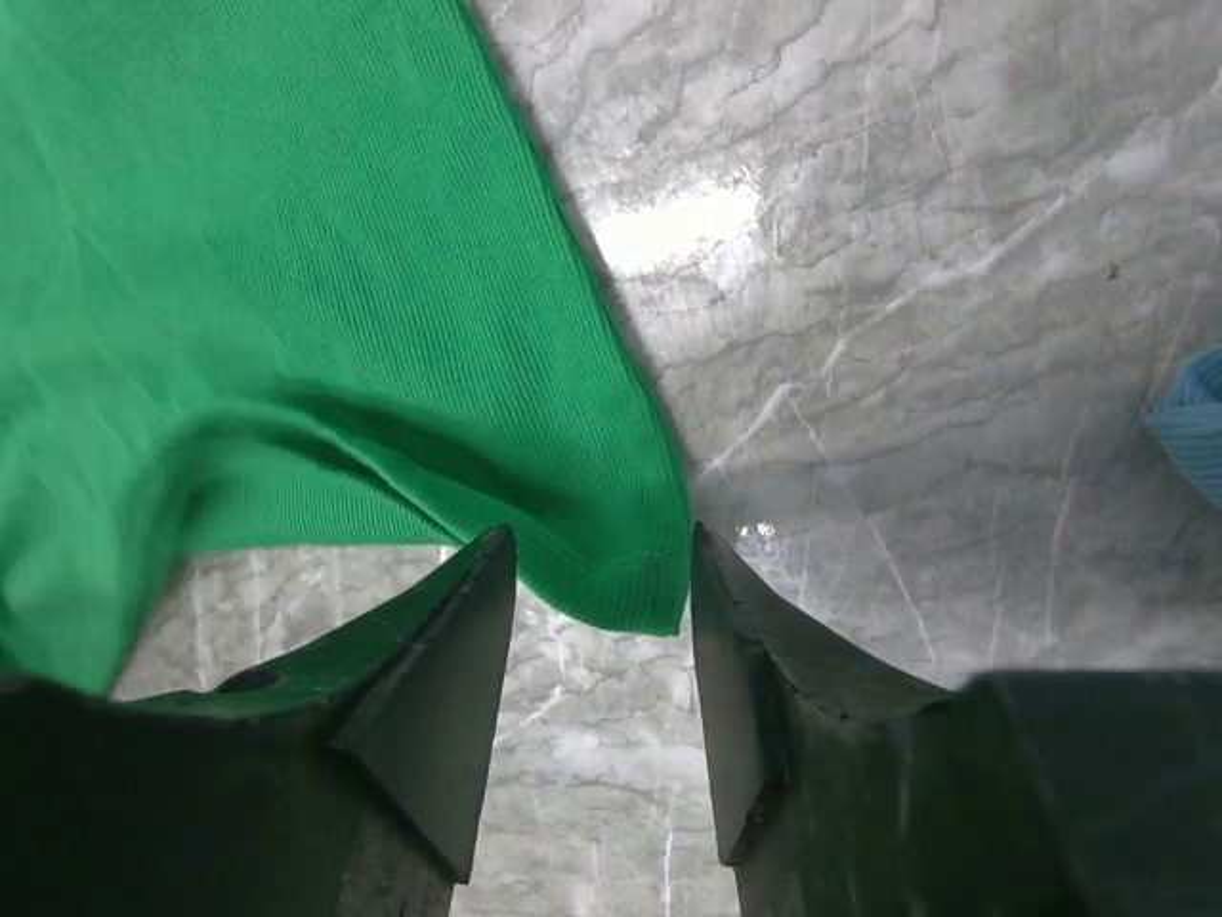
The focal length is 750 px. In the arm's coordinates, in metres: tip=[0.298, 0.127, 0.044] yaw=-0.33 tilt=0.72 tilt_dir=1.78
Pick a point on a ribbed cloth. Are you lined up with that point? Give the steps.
Ribbed cloth: at (1186, 421)
Going straight down, the gripper lands at: (655, 505)
Gap right in the image ≈ 0.095 m
Gap up in the image ≈ 0.032 m
Image right, in the arm's axes = (cos(yaw), sin(yaw)) = (cos(-0.33), sin(-0.33)) = (0.946, -0.324)
Image up, in the arm's axes = (-sin(yaw), cos(yaw)) = (0.324, 0.946)
Move = gap right · image right + gap up · image up = 0.095 · (0.946, -0.324) + 0.032 · (0.324, 0.946) = (0.100, -0.001) m
Target = tip + move = (0.298, 0.127) + (0.100, -0.001) = (0.398, 0.126) m
Length of the move = √(0.100² + (-0.001)²) = 0.100 m
Lined up (within 0.02 m)? 0.100 ≥ 0.02, so no
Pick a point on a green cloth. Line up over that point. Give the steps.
Green cloth: at (302, 314)
Going straight down, the gripper lands at: (655, 505)
Gap right in the image ≈ -0.099 m
Gap up in the image ≈ 0.041 m
Image right, in the arm's axes = (cos(yaw), sin(yaw)) = (cos(-0.33), sin(-0.33)) = (0.946, -0.324)
Image up, in the arm's axes = (-sin(yaw), cos(yaw)) = (0.324, 0.946)
Move = gap right · image right + gap up · image up = -0.099 · (0.946, -0.324) + 0.041 · (0.324, 0.946) = (-0.080, 0.071) m
Target = tip + move = (0.298, 0.127) + (-0.080, 0.071) = (0.218, 0.198) m
Length of the move = √((-0.080)² + 0.071²) = 0.107 m
Lined up to begin with (within 0.02 m)? 0.107 ≥ 0.02, so no
